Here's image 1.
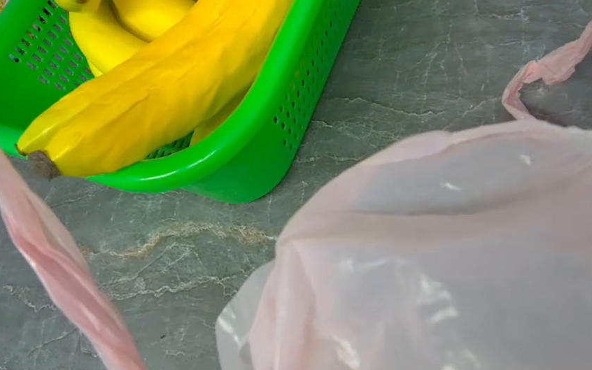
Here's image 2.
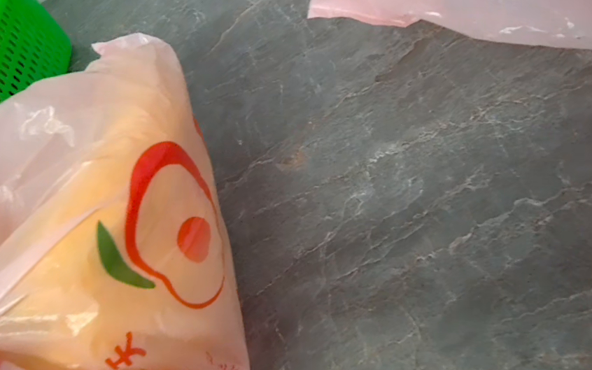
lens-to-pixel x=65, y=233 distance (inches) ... 5.3
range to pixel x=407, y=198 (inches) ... 10.0
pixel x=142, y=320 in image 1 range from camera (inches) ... 11.7
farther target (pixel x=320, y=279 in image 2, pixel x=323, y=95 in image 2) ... pixel x=323, y=95 in image 2
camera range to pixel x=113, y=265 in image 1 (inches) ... 12.9
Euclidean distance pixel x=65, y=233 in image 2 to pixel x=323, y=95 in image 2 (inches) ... 7.9
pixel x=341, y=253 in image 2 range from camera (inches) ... 10.2
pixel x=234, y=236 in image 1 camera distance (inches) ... 11.8
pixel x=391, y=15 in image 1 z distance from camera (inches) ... 13.1
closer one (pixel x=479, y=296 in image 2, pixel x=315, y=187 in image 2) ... pixel x=479, y=296 in image 2
